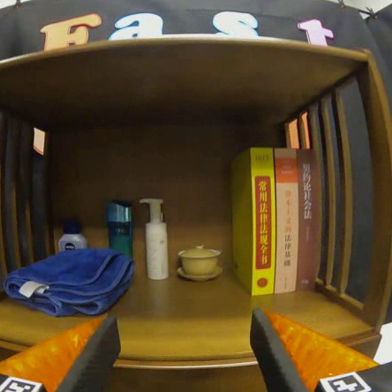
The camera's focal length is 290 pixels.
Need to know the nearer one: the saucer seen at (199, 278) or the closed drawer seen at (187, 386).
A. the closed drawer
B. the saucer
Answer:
A.
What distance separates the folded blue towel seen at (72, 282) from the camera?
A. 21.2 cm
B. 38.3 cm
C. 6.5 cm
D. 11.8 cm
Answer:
B.
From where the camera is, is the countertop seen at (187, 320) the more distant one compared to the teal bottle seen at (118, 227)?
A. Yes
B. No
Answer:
B.
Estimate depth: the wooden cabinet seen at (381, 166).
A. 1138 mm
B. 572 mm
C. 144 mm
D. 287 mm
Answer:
D.
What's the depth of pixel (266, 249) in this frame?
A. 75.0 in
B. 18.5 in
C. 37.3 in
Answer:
B.
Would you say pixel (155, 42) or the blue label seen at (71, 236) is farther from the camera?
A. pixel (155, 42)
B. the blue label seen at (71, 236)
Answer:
B.
